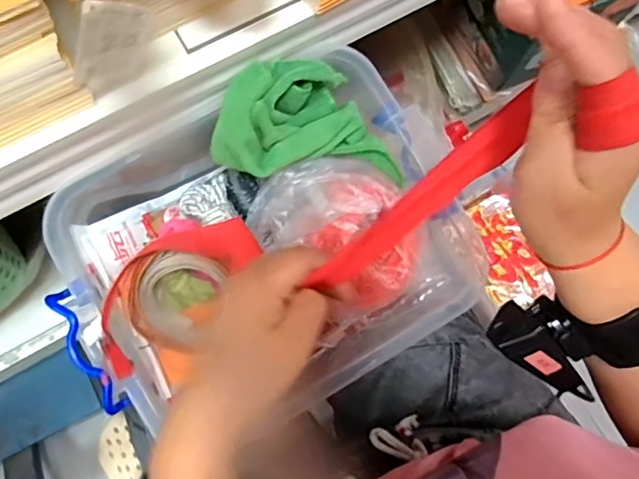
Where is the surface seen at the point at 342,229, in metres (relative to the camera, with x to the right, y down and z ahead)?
(0.017, -0.008, 0.416)

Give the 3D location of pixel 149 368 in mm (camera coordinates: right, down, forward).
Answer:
(-139, 105, 424)

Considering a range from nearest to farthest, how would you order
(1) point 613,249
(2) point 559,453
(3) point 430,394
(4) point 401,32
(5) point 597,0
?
(2) point 559,453 < (1) point 613,249 < (3) point 430,394 < (5) point 597,0 < (4) point 401,32

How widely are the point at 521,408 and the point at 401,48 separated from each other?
19.42 inches

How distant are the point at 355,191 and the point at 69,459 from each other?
0.775 meters

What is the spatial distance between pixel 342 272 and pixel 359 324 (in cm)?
17.3

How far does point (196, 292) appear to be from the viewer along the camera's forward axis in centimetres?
44.7

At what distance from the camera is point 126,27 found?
32.7cm

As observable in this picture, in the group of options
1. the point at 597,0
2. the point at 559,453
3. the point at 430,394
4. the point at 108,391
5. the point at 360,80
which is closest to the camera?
the point at 559,453

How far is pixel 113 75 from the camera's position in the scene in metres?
0.360

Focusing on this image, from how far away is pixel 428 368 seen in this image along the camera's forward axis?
52.3cm

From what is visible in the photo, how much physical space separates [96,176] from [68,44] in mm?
125

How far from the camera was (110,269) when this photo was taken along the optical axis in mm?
439

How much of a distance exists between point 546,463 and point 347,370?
0.744 ft

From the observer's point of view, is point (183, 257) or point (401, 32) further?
point (401, 32)

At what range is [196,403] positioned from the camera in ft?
1.070

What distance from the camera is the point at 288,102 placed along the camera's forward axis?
43.1cm

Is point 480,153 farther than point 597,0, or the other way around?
point 597,0

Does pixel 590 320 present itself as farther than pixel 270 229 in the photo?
No

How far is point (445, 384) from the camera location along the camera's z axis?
51.0cm

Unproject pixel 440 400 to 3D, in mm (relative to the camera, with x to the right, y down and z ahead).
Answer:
(111, 149, 504)

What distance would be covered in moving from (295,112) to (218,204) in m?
0.112

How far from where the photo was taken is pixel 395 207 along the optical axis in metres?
0.324
